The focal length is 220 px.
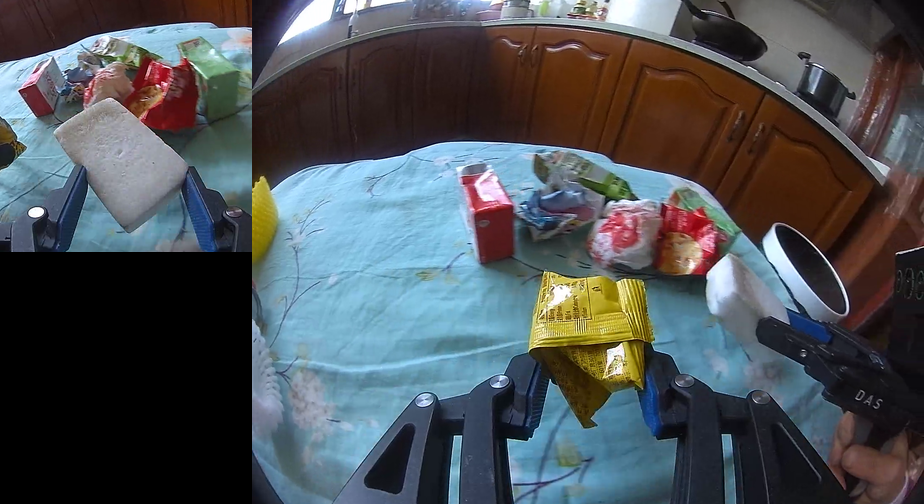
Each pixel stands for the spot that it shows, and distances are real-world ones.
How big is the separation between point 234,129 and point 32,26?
57.36 inches

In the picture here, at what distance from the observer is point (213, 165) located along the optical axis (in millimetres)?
161

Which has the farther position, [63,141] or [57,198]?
[63,141]

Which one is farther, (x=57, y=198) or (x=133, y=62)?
(x=133, y=62)

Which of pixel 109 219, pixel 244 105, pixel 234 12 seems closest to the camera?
pixel 109 219

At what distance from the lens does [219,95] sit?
174 millimetres

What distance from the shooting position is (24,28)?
123.6cm

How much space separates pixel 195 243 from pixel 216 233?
0.070 metres

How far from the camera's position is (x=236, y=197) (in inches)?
5.30

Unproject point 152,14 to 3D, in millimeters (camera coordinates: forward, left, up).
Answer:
(1399, -183, 790)

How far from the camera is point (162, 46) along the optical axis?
0.318m

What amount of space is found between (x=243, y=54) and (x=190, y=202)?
228mm

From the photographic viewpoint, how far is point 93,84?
0.214m

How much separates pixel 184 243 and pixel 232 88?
0.132m

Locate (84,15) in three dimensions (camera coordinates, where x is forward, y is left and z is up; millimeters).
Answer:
(1352, 290, 764)

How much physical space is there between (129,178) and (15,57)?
4.975 feet

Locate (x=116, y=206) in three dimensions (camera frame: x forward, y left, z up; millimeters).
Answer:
(107, 5, -42)

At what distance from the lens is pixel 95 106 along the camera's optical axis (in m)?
0.148

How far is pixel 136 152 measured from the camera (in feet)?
0.396

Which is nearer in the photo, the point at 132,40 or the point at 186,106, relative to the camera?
the point at 186,106

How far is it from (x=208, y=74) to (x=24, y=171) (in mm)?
213

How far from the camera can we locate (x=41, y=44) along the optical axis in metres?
1.351

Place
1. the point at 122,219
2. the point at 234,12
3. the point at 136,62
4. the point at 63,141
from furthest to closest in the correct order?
the point at 234,12
the point at 136,62
the point at 63,141
the point at 122,219
